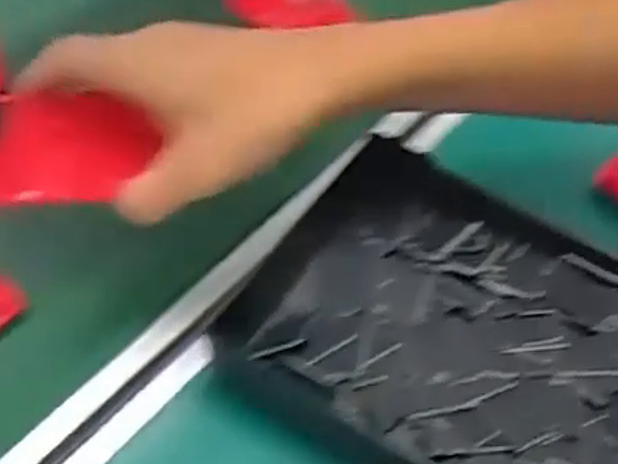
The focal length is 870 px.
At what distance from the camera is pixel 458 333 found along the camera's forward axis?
444 mm

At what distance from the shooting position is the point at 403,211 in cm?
48.3

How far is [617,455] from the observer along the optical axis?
39.2cm

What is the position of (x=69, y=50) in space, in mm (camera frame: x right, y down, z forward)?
(-113, -86, 442)

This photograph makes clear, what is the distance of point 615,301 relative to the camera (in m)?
0.448

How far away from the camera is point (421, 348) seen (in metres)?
0.439

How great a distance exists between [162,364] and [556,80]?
249 millimetres

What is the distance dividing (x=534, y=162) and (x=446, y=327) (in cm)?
15.3

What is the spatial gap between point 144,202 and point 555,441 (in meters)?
0.227

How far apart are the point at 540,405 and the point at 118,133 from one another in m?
0.242

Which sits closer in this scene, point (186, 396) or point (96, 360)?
point (186, 396)

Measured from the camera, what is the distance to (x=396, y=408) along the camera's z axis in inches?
16.24

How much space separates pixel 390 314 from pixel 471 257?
54 mm

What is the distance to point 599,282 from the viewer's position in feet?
1.502

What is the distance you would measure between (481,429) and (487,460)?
0.054 feet

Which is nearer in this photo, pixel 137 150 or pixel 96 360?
pixel 137 150

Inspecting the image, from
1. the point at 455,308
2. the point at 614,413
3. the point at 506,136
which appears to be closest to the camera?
the point at 614,413

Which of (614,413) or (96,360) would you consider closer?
(614,413)

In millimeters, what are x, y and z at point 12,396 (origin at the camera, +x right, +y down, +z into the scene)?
(-154, 87, 473)

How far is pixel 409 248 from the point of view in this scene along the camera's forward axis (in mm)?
478

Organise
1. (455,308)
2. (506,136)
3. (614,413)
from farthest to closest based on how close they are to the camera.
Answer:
(506,136), (455,308), (614,413)

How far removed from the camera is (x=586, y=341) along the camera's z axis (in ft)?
1.415

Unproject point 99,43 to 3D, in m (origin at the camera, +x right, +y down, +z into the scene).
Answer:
(-0.097, -0.088, 0.434)
